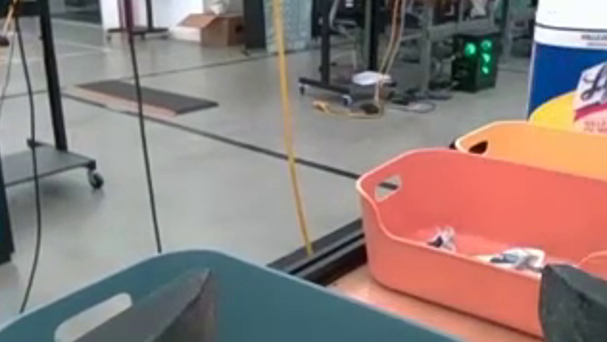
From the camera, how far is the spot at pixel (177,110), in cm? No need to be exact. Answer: 356 cm or so.
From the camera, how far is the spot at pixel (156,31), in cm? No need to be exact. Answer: 512 cm or so.
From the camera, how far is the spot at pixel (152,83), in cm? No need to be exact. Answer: 422 cm or so.
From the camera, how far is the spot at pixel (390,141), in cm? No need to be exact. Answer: 314 cm or so.
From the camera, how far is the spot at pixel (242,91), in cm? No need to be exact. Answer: 401 cm or so.
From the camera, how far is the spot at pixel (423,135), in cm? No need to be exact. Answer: 322 cm or so.
